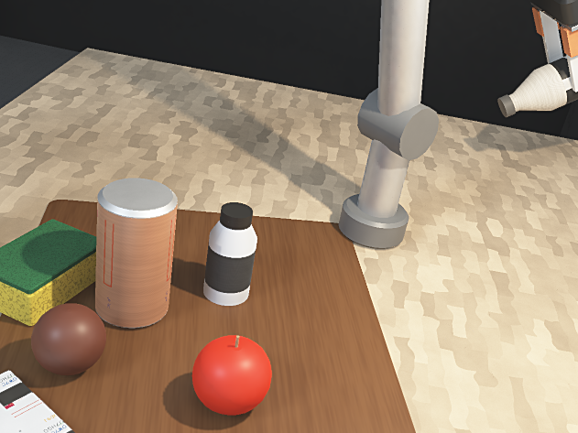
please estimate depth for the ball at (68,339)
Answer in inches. Close to 20.6 inches.
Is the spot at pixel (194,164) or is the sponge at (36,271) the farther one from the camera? The spot at pixel (194,164) is deeper.
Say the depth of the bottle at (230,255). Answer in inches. That's 25.1 inches.
